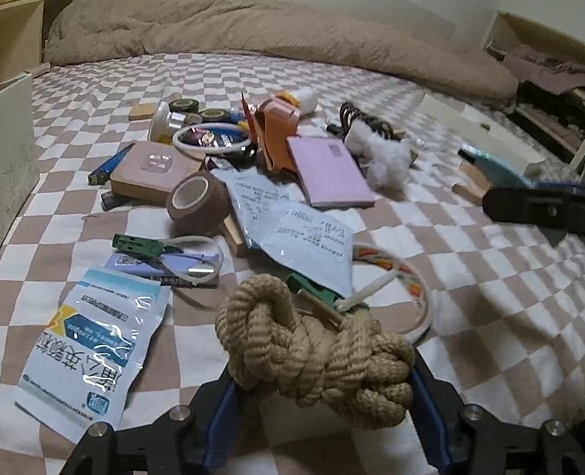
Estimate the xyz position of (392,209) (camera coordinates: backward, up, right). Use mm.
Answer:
(-272, 28, 95)

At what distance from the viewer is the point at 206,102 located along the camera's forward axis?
17.11 inches

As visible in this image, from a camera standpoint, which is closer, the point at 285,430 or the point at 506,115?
the point at 285,430

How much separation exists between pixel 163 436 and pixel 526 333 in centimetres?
25.3

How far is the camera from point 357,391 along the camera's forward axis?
8.3 cm

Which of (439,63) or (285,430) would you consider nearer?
(285,430)

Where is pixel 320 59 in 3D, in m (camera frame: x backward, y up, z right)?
(-0.873, 0.608, 0.076)

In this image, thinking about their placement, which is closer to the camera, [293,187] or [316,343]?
[316,343]

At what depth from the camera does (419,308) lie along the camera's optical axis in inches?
7.17

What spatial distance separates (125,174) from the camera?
22.0cm

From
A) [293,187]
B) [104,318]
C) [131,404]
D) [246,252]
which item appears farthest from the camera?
[293,187]

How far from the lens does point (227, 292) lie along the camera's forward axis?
0.171 m

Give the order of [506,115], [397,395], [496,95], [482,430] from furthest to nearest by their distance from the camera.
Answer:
[506,115], [496,95], [397,395], [482,430]

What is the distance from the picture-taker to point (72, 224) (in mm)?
192

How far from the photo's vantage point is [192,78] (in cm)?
53.3

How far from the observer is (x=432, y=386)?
0.254ft

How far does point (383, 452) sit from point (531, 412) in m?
0.120

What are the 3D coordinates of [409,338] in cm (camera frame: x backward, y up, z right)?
(-15.3, -5.7, 6.7)

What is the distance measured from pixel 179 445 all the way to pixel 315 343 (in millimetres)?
53

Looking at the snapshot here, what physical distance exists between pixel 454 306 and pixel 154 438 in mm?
201

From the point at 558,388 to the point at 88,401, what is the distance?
1.014 feet

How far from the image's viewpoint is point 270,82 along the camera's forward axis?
565 mm

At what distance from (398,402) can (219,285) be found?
0.408 feet
